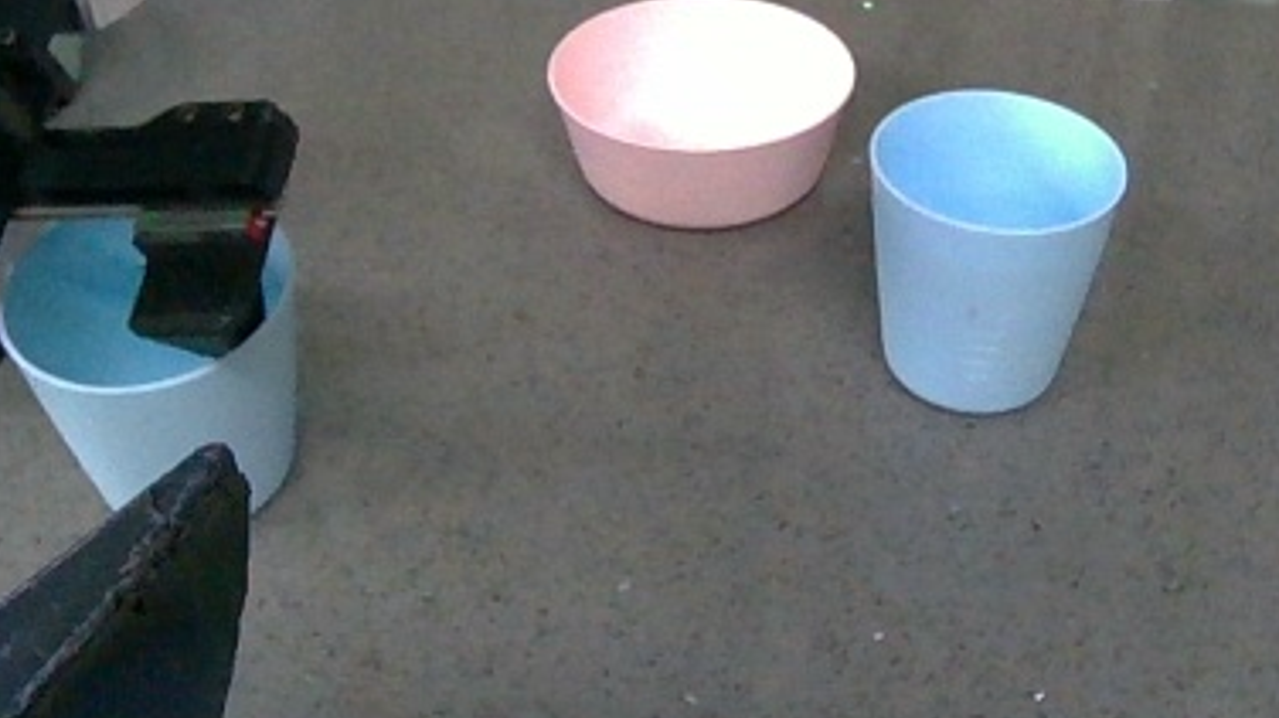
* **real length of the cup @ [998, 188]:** 103 mm
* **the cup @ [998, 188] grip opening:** 67 mm
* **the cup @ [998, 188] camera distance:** 458 mm
